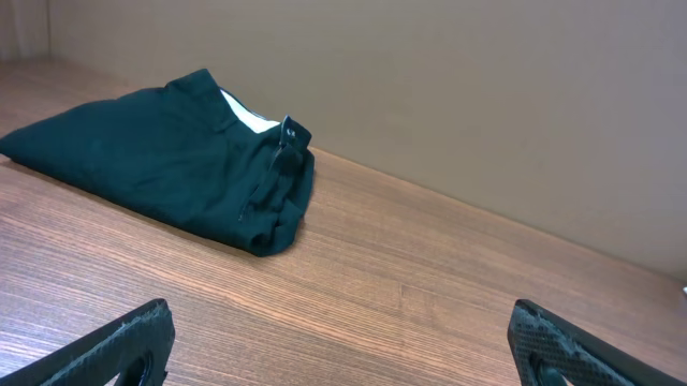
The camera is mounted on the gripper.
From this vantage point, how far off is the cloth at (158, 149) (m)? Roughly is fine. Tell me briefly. 0.38 m, roughly.
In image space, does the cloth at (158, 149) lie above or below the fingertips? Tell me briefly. The cloth at (158, 149) appears above the fingertips in the picture.
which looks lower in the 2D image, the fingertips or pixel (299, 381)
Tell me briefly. Pixel (299, 381) is lower in the 2D image.
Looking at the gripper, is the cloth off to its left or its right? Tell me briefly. Looks like left.
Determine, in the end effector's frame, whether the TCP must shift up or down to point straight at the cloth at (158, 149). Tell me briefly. Move the gripper down.
